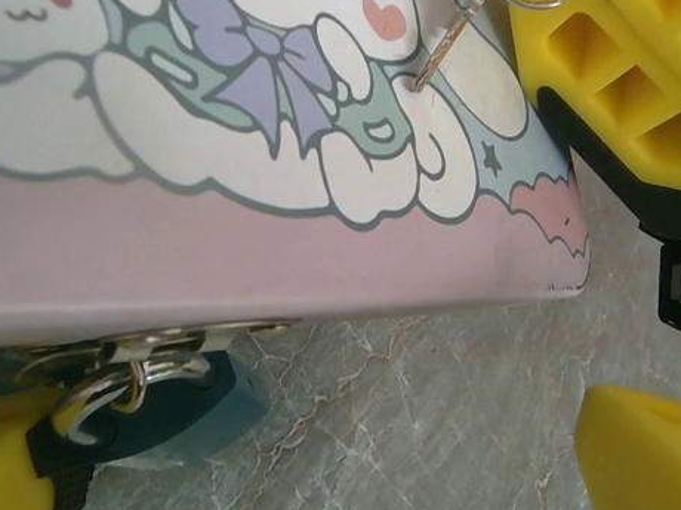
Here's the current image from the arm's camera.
1. If this photo were mirrored left-to-right, would the padlock at pixel column 179, row 423 then appear to the left of the key at pixel column 456, row 22?
no
2. Which side of the padlock at pixel column 179, row 423, right or left in the camera view, faces away from the key at pixel column 456, row 22?
left
3. Which vertical edge of the frame is the closest one to the cartoon-printed box at pixel column 233, row 243, right or left?
left
4. To slide the cartoon-printed box at pixel column 233, row 243 toward the centre of the photo, which side of it should I push, left or right?
left
